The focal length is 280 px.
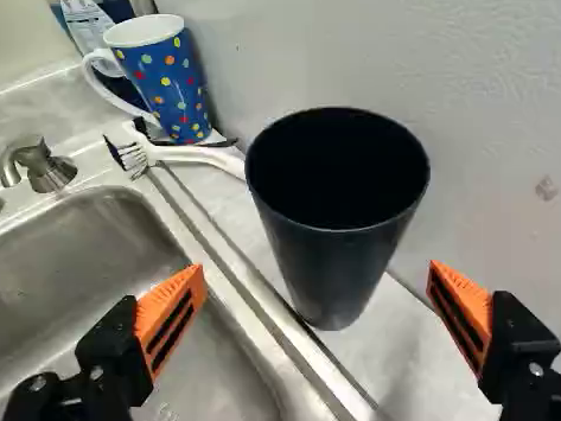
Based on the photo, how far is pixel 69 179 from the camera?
40.3cm

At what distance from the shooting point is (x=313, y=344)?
0.24 metres

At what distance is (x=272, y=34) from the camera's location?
22.8 cm

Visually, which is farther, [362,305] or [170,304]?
[362,305]

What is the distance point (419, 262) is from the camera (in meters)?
0.23

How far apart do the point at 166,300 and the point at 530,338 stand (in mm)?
156

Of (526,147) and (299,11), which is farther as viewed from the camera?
(299,11)

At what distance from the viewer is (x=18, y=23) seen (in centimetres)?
37.9

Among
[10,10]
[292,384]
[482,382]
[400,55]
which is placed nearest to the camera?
[482,382]

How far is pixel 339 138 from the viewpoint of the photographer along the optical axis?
0.560 feet

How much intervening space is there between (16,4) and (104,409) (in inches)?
19.41

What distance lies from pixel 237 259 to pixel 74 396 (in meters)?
0.19

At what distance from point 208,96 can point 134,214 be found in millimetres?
191

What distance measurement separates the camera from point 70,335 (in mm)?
466

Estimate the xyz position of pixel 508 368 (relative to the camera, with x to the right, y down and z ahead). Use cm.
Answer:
(8.8, 6.1, 10.0)

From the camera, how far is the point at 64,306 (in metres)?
0.45

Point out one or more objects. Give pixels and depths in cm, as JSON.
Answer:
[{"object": "counter", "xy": [421, 377], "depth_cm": 21.2}]

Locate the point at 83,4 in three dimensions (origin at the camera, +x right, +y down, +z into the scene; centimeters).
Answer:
(-22.3, -23.6, 33.9)
